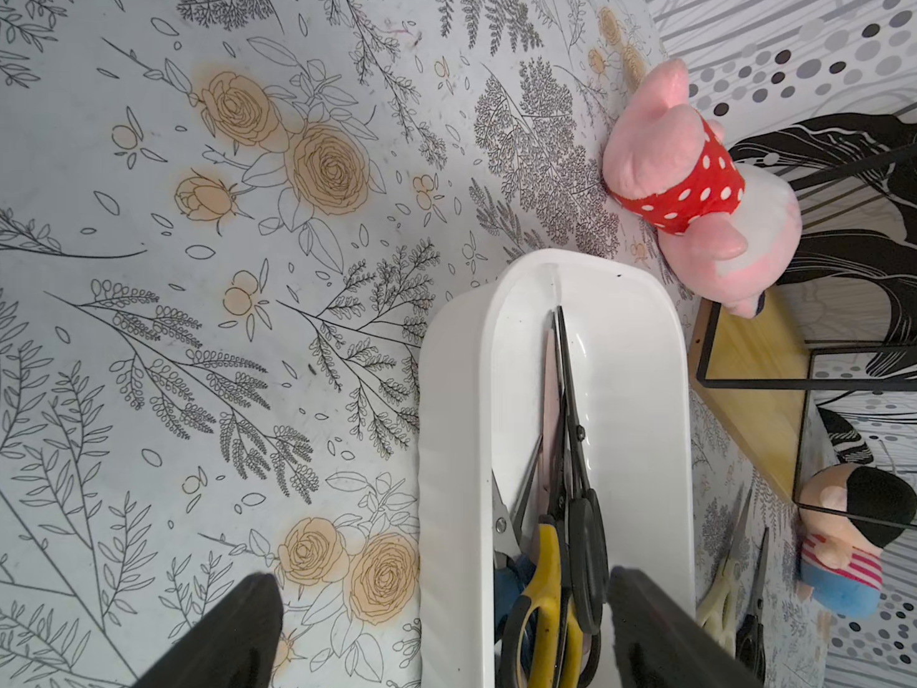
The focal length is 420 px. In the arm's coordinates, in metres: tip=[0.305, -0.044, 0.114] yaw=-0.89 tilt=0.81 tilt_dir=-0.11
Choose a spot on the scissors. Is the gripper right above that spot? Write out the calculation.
Scissors: pixel (718, 606)
Going straight down, the gripper lands at: (293, 496)
Offset right in the picture ≈ 0.374 m
Offset up in the picture ≈ -0.146 m
Picture right, in the arm's axes = (cos(yaw), sin(yaw)) = (cos(-0.89), sin(-0.89)) = (0.629, -0.777)
Picture up, in the arm's axes = (-sin(yaw), cos(yaw)) = (0.777, 0.629)
Move = offset right · picture right + offset up · picture up = 0.374 · (0.629, -0.777) + (-0.146) · (0.777, 0.629) = (0.122, -0.382) m
Goal = tip + move = (0.305, -0.044) + (0.122, -0.382) = (0.427, -0.426) m
Distance to move = √(0.122² + (-0.382)²) = 0.401 m
Lined up (within 0.02 m)? 0.401 ≥ 0.02, so no
